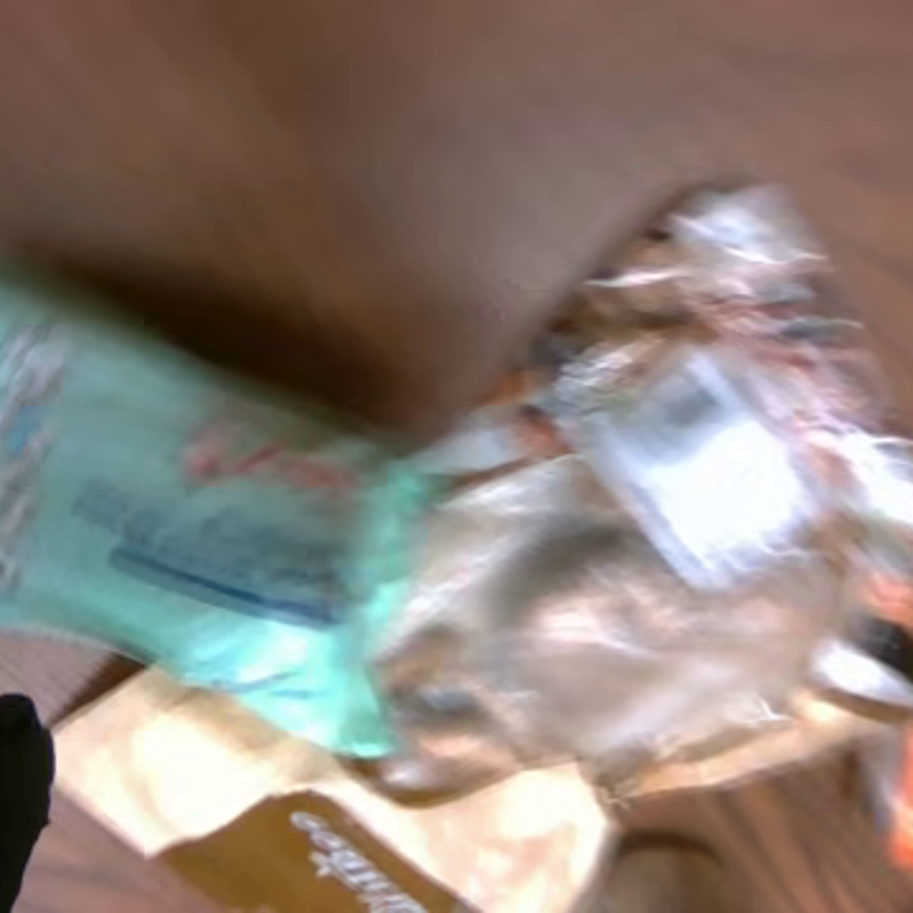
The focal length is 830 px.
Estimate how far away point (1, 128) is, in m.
0.17
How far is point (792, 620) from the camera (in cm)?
21.6
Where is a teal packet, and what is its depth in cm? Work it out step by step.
Position in the image: (140, 508)
Edges: (110, 646), (206, 365)
Apparent size = sqrt((206 - 110)**2 + (646 - 365)**2) = 297 px
True size ~ 6.4 cm
Depth = focal length * true size / apparent size = 830 * 6.4 / 297 = 17.9 cm
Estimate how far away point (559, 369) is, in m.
0.21
